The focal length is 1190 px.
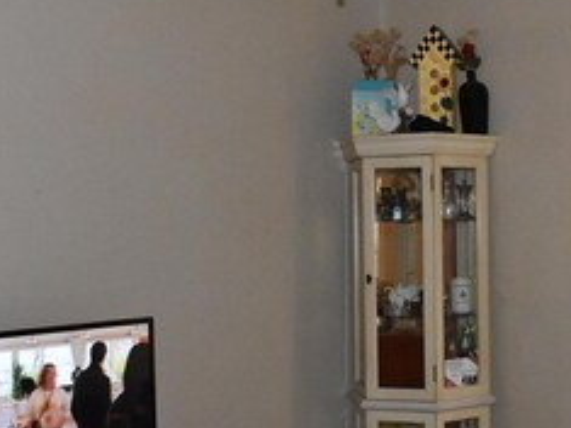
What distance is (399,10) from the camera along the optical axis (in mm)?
4594

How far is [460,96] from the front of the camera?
4257 mm

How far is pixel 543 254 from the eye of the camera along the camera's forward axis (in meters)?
4.13

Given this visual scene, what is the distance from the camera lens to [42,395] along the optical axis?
335 centimetres

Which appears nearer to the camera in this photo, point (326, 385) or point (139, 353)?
point (139, 353)

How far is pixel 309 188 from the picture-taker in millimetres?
4390

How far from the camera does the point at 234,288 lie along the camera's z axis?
414 centimetres

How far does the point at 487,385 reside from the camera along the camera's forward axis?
416 centimetres

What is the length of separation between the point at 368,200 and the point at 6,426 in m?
1.50

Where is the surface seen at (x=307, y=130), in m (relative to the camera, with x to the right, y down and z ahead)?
(0.08, -0.31, 4.39)

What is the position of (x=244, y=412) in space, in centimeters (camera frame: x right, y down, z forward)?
(-14, 69, 416)

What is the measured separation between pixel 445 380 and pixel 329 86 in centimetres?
118

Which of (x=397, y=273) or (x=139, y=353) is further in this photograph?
(x=397, y=273)

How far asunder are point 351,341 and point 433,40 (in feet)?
3.85

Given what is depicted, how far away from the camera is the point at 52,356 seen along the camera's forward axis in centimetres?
336

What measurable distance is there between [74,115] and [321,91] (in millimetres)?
1059

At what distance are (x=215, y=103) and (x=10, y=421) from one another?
1347 millimetres

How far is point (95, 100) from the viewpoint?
379 cm

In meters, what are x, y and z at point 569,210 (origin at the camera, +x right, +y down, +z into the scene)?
(0.98, -0.01, 4.05)

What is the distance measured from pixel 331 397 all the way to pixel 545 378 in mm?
818
